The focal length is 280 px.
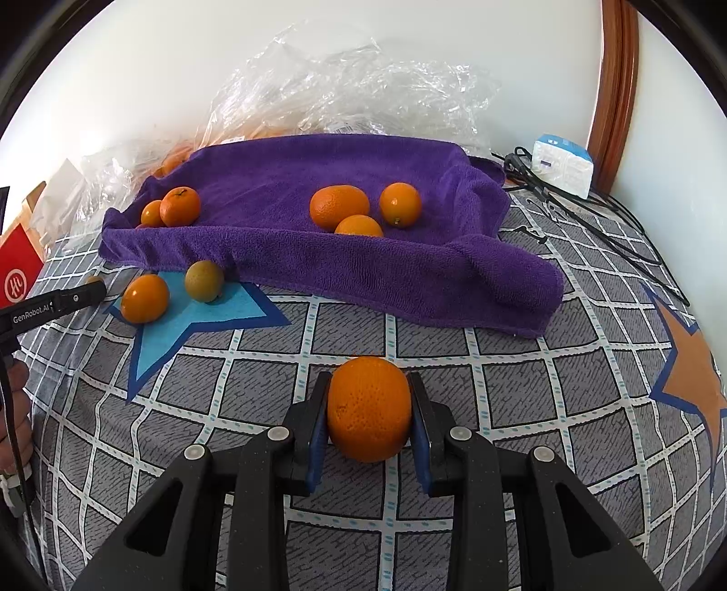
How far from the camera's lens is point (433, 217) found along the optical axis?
0.682ft

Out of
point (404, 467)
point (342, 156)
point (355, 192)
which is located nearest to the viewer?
point (404, 467)

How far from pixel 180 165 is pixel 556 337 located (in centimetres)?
41.9

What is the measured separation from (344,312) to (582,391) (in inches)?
5.44

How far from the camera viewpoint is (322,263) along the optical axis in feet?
0.484

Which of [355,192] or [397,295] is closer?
[397,295]

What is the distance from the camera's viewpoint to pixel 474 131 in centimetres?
31.2

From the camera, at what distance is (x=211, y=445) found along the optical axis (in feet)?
0.334

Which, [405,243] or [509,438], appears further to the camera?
[405,243]

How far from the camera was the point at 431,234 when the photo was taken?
0.193 meters

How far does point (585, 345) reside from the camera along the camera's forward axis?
12.5 centimetres

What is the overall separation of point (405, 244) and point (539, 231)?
14.1 cm

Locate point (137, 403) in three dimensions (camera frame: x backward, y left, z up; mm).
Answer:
(-109, 129, -53)

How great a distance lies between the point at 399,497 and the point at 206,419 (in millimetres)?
94

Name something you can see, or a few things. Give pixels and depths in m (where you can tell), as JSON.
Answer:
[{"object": "orange fruit", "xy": [146, 298], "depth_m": 0.137}, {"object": "yellow-green fruit", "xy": [205, 280], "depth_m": 0.150}, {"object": "purple towel", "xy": [318, 259], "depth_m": 0.146}, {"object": "red box", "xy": [18, 268]}]

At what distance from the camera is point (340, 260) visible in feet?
0.471

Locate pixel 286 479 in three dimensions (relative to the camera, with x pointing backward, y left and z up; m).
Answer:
(-0.062, 0.022, -0.045)

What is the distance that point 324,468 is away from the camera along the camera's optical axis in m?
0.100
